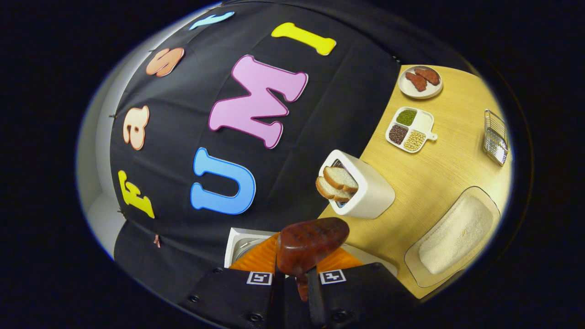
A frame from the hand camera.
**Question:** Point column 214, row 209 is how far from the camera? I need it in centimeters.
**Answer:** 59.5 cm.

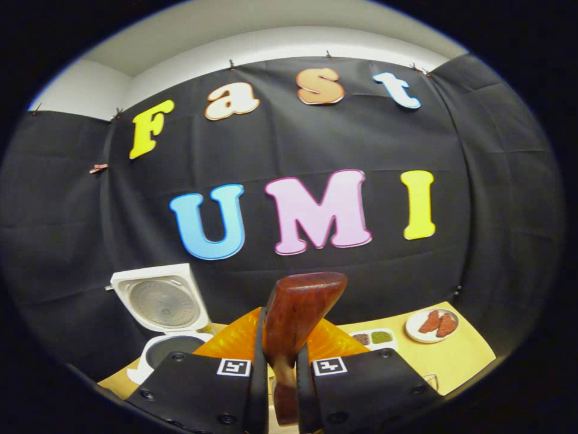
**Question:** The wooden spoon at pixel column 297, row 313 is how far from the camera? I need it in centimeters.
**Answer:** 6.6 cm.

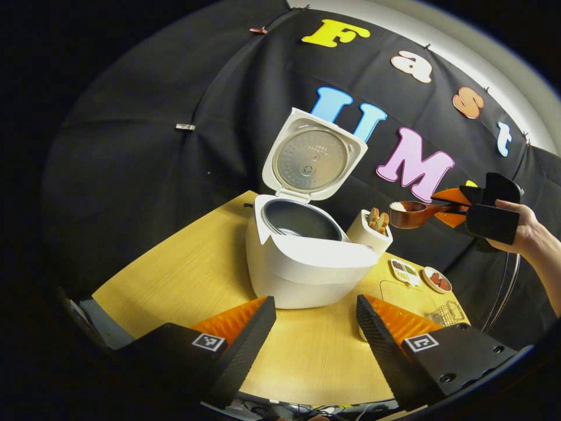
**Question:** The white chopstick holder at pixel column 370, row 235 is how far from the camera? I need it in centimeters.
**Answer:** 51.8 cm.

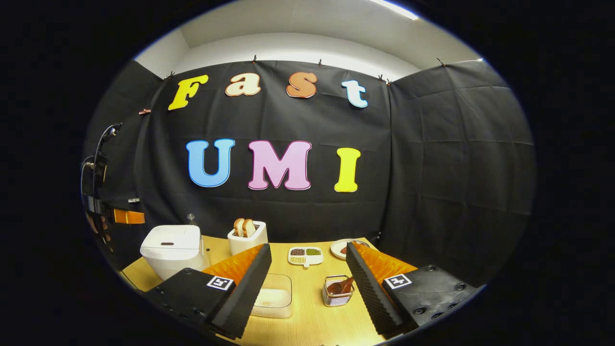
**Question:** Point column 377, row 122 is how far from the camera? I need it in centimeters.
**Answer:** 106.1 cm.

